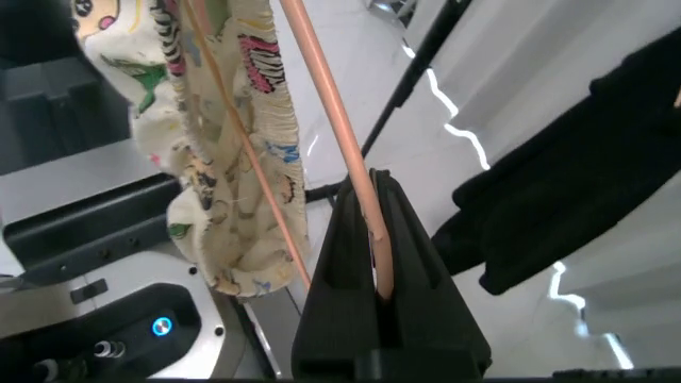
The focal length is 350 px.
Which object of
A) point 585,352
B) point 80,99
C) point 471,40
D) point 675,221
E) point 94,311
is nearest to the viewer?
point 94,311

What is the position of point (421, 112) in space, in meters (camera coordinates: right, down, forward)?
(0.401, -0.364, 1.624)

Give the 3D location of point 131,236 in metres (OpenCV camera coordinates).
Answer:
(-0.201, 0.047, 0.336)

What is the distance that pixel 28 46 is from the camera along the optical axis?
34.4 cm

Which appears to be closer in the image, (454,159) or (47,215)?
(47,215)

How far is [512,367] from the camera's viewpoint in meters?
1.144

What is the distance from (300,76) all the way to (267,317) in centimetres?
107.2

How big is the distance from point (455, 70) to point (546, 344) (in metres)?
1.198

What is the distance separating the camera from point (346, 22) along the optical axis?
5.792 feet

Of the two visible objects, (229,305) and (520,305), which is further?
(520,305)

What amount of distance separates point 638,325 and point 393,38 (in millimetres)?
1595

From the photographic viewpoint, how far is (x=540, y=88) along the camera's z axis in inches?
51.06

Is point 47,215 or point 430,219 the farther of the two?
point 430,219

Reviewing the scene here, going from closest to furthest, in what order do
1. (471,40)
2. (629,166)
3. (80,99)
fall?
(80,99) < (629,166) < (471,40)

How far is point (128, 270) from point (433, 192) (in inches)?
49.16

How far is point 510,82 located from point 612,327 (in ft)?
3.251

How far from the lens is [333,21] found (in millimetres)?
1743

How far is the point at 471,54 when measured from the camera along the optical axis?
151.0 cm

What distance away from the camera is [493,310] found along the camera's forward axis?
122.9cm

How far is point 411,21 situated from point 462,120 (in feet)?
1.937

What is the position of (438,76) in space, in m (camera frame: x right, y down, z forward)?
(0.511, -0.567, 1.721)

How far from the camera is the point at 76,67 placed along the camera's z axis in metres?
0.367

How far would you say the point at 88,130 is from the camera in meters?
0.346
